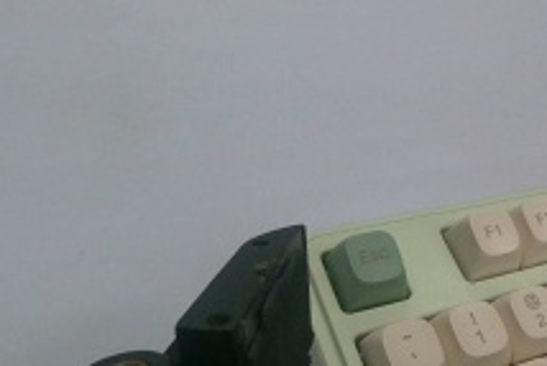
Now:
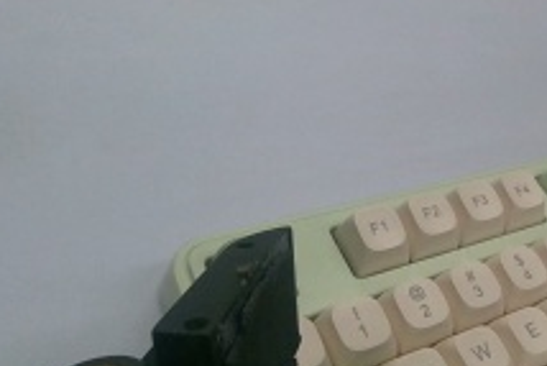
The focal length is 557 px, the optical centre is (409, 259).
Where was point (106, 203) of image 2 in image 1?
[213, 190]
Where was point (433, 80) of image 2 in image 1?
[526, 81]
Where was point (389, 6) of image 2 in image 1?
[481, 3]
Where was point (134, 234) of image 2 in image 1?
[240, 222]
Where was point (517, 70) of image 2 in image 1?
out of view
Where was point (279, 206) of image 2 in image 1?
[378, 201]
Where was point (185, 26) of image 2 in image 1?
[284, 18]
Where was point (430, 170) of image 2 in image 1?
[525, 173]
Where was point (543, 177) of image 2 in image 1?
out of view
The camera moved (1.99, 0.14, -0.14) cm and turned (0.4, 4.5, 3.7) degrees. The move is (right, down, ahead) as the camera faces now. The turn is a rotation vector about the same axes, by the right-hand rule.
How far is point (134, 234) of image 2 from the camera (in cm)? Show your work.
Match in image 1: (240, 222)
Lens distortion: small
Without the rotation = (240, 222) rotated by (-0.4, -4.5, -3.7) degrees = (189, 238)
Parallax in x = 189 - 134 = 55 px
Pixels from centre = 189 - 409 = -220 px
Depth = (focal length * move right - pixels from centre * move ahead) / parallax = (557 * 1.99 - (-220) * (-0.14)) / 55 = (1108.43 - 30.8) / 55 = 1077.63 / 55 = 19.6 cm
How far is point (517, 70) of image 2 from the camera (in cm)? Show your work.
Match in image 1: out of view, so can't triangulate
Depth by eye: about 32.8 cm
